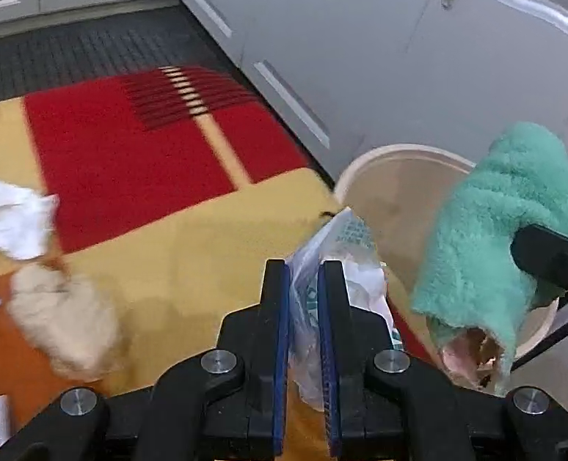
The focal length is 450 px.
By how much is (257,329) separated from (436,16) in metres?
0.667

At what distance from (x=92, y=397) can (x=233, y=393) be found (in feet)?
0.084

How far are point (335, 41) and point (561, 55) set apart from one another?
45.5cm

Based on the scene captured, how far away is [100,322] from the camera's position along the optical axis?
0.192 m

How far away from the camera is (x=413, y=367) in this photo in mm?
78

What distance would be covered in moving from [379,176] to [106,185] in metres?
0.307

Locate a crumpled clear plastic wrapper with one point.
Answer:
[306, 309]

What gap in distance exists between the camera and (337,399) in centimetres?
7.6

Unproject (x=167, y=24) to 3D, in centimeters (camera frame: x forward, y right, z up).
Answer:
(127.4, -37.2, 63.4)

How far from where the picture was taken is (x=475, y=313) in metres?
0.144

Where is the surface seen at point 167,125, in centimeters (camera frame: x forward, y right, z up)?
(32.2, -8.7, 7.6)

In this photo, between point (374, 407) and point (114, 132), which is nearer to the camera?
point (374, 407)

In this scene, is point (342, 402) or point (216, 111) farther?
point (216, 111)

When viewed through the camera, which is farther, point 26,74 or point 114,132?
point 26,74

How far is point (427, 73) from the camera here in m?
0.669

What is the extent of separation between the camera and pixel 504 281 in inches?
5.82

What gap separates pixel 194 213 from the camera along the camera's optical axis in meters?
0.283

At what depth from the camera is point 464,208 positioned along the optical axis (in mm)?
164

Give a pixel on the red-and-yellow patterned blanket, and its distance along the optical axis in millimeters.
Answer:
(161, 166), 299 millimeters
